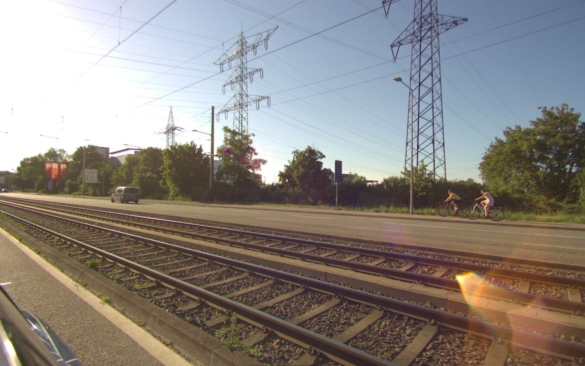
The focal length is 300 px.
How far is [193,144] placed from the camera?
137 feet

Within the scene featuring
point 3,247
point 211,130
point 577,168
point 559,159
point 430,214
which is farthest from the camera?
point 211,130

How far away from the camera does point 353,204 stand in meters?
26.5

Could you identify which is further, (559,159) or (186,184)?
(186,184)

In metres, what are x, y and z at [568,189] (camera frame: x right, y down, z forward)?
(19.54, 0.54, 21.20)

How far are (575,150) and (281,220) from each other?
76.6 feet

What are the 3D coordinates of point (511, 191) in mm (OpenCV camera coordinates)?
(15641, 644, 21310)

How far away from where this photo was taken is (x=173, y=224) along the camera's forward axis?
1399 cm

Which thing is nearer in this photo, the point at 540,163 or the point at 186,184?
the point at 540,163

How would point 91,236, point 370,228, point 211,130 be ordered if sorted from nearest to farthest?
point 91,236 → point 370,228 → point 211,130

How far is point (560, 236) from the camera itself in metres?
10.7

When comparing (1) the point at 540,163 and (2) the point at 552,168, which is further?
(1) the point at 540,163

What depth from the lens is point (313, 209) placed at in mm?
24622

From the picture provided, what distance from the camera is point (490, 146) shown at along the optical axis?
2833 centimetres

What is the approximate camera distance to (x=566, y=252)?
744 centimetres

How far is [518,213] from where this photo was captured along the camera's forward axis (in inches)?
682

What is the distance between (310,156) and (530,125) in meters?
19.6

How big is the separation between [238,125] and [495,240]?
54.3 meters

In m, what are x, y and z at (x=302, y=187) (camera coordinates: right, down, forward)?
(1.42, 0.54, 30.72)

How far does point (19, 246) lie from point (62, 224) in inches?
295

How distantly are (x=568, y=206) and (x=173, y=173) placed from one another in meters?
37.3

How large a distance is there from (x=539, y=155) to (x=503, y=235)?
1759 cm

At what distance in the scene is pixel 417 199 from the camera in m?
23.4
